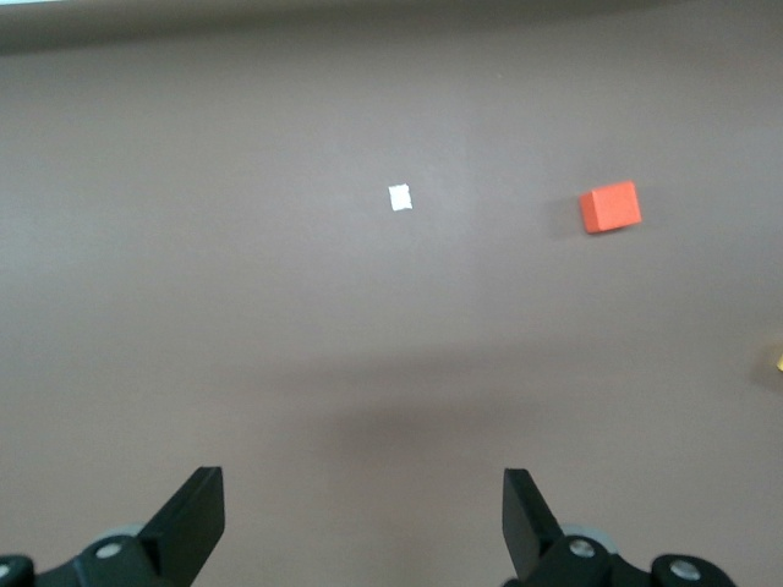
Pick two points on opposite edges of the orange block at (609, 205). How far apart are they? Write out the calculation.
Physical span ~ 5.1 cm
Edge pixels: (605, 186), (614, 228)
Apparent span = sqrt((614 - 605)**2 + (228 - 186)**2) = 43 px
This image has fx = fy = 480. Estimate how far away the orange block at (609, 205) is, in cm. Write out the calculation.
Distance = focal length * physical span / apparent span = 480 * 5.1 / 43 = 56.9 cm
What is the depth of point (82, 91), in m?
0.619
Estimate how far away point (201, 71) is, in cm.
60.9
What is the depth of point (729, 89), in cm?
57.9
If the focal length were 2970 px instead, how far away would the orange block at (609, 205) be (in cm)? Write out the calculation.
Distance = focal length * physical span / apparent span = 2970 * 5.1 / 43 = 352.3 cm
